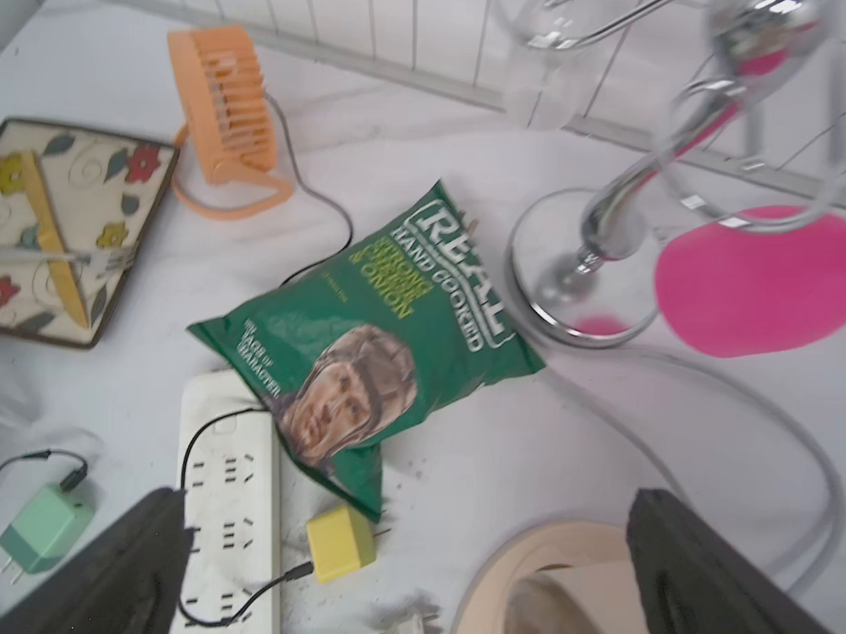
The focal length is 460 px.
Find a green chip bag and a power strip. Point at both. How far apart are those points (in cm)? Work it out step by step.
Green chip bag: at (386, 334), depth ~ 33.5 cm
Power strip: at (231, 509), depth ~ 35.2 cm
Difference across the image ~ 17.4 cm
Depth difference = 35.2 - 33.5 = 1.7 cm
Total distance = sqrt(difference across the image**2 + depth difference**2) = sqrt(17.4**2 + 1.7**2) = 17.5 cm
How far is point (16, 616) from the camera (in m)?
0.062
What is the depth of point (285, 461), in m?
0.385
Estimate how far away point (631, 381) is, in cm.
40.8
